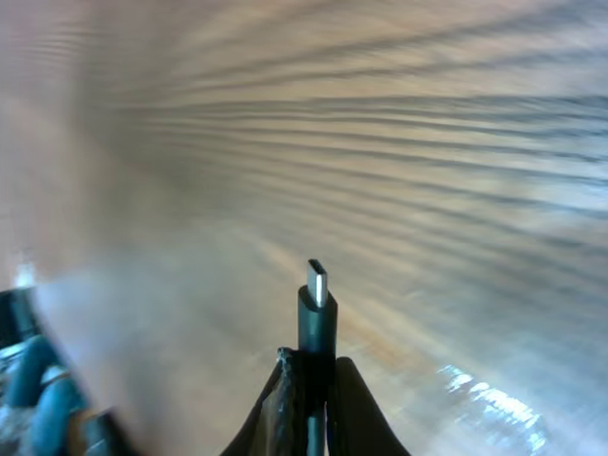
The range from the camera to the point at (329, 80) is 17.2 cm.
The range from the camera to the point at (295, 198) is 20.2 cm.
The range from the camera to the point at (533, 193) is 12.2 cm.
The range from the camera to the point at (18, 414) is 170.7 cm.
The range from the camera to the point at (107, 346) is 49.9 cm.
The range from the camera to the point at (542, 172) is 11.9 cm.
